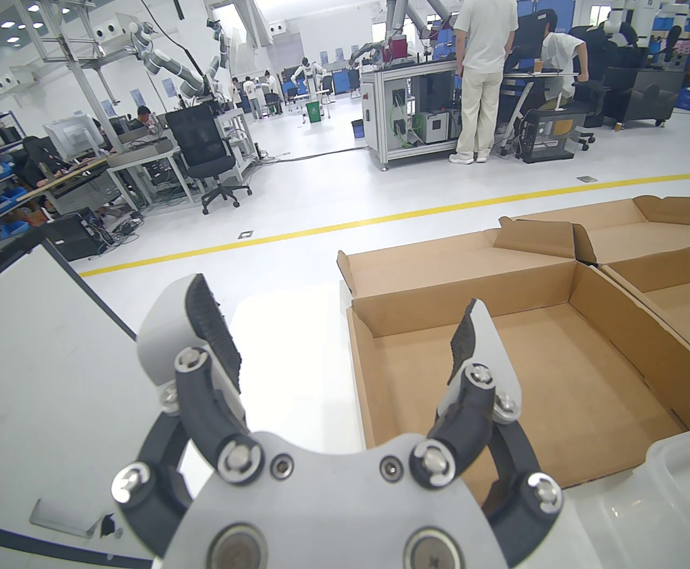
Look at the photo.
(1) What's the camera's distance to the spot at (x=413, y=45) (meters)?
Solution: 2.86 metres.
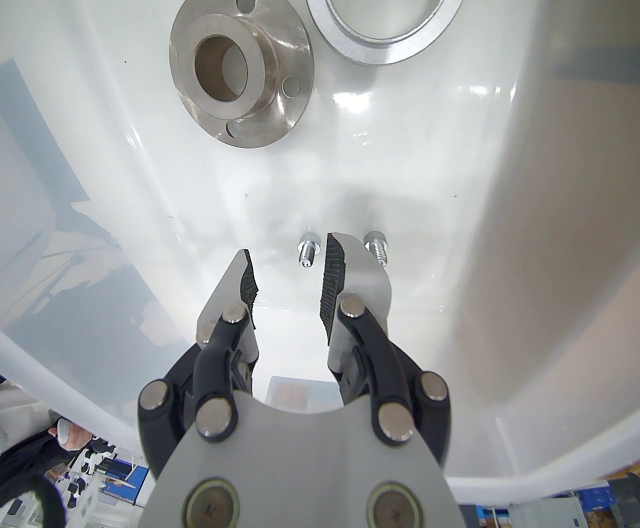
(2) What's the camera's distance to the spot at (x=120, y=495) (meters)?
Solution: 3.90 metres.
